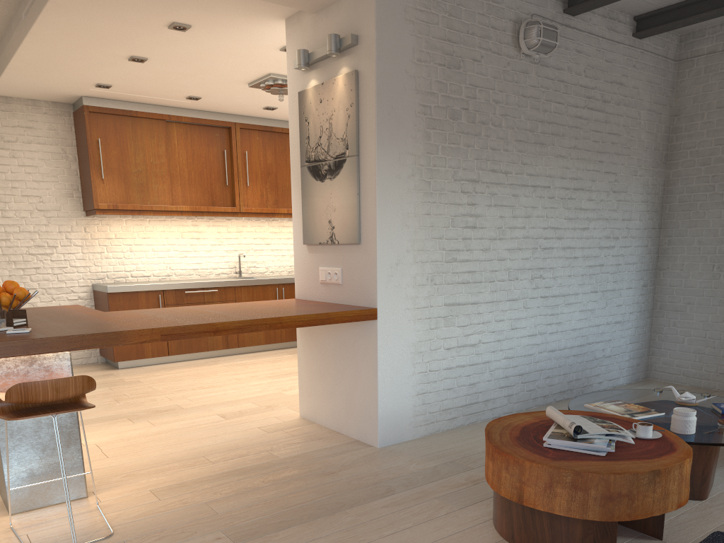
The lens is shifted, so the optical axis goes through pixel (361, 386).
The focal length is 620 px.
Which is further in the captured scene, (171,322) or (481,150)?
(481,150)

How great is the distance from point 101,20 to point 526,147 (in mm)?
3054

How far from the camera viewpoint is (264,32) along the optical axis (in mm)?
4468

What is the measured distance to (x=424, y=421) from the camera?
4.26 metres

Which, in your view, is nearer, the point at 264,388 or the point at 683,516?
the point at 683,516

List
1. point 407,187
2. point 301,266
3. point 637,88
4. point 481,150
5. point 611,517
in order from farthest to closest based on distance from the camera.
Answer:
point 637,88, point 301,266, point 481,150, point 407,187, point 611,517

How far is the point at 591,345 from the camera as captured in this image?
17.4 feet

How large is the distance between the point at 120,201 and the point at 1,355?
450 centimetres

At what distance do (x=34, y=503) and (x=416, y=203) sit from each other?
2.78m

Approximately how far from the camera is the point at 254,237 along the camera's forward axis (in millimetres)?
8087

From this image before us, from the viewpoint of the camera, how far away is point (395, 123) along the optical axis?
3.69m

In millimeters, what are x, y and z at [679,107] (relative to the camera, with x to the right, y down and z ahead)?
(2779, -2441, 5402)

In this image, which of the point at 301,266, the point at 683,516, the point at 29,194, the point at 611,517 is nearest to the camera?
the point at 611,517

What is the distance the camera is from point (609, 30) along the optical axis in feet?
15.5

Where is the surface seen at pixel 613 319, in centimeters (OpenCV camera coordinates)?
(222, -59, 545)

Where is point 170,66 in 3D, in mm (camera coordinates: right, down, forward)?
(-1637, -2731, 5256)

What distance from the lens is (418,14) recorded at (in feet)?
12.0

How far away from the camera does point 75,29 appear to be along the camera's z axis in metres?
4.35

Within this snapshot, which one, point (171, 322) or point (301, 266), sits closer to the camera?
point (171, 322)

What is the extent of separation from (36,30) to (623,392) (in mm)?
4693

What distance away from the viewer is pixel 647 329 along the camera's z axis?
5825 mm

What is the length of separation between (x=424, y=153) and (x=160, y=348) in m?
4.24

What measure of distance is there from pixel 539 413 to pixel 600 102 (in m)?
3.03
